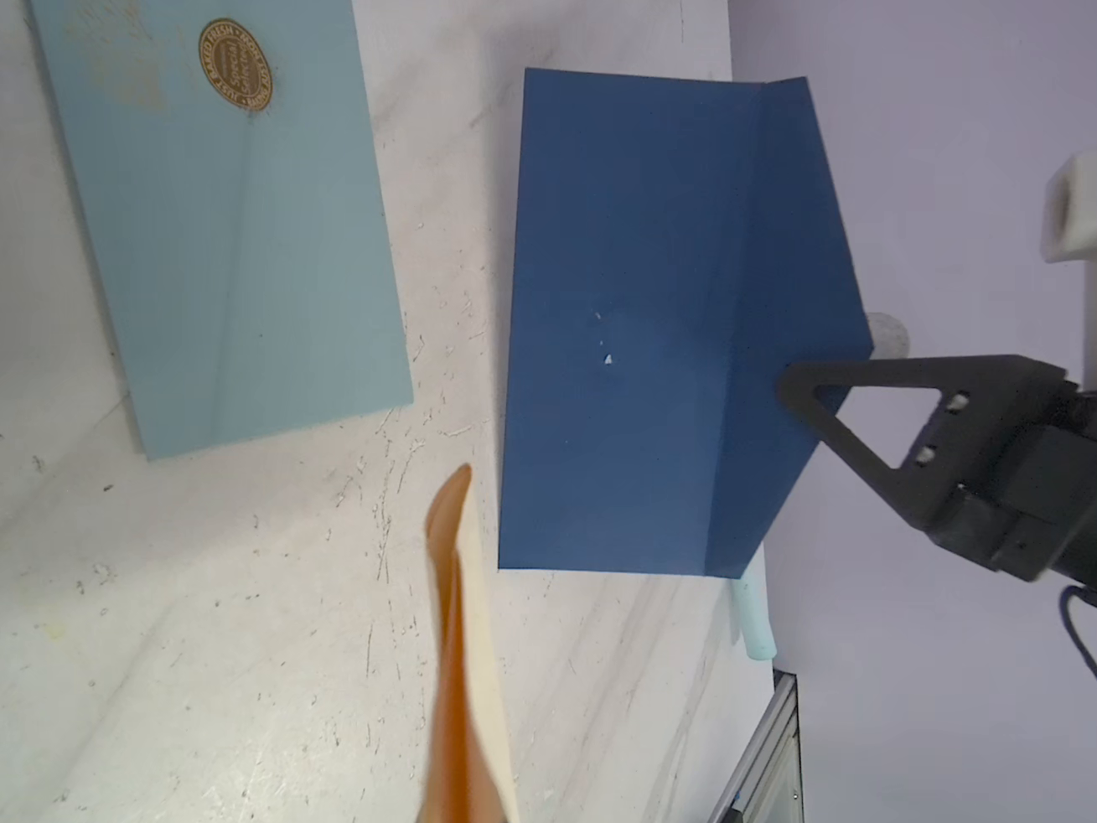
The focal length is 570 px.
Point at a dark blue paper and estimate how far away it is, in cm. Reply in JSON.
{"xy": [683, 271], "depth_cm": 26.9}
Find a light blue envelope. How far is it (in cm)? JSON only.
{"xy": [230, 200], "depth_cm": 18.8}
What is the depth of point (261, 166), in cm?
19.6
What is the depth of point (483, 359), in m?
0.280
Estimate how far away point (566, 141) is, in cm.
26.4
